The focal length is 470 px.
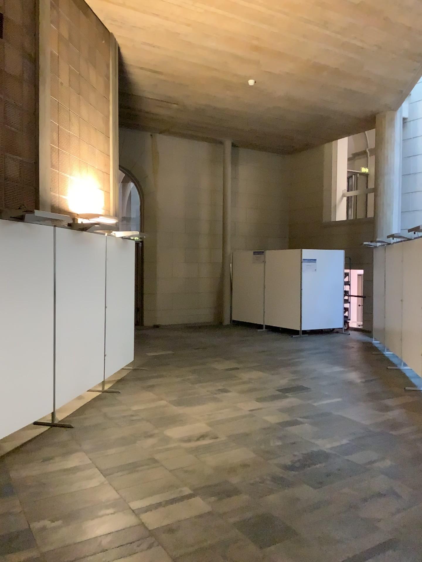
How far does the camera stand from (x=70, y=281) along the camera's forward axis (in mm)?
4781

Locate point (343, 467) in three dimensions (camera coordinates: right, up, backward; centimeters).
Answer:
(102, -148, -358)

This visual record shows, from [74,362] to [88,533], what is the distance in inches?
95.4

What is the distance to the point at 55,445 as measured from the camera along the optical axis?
396cm

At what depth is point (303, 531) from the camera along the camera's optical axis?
2.75 m

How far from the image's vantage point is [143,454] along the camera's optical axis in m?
3.79

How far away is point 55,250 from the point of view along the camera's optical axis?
176 inches

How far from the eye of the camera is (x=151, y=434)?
4.22 m

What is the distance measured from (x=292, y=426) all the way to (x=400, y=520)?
1.62 m

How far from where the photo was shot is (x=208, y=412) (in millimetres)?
4809

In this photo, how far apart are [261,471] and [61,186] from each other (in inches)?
135

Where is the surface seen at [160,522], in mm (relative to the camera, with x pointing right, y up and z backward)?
(-299, -1492, -2811)

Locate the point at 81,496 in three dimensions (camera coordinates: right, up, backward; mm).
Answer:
(-858, -1476, -3113)

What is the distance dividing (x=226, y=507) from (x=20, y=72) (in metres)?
4.14

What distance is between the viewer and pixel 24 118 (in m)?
4.44

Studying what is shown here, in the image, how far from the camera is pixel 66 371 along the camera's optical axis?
15.5ft
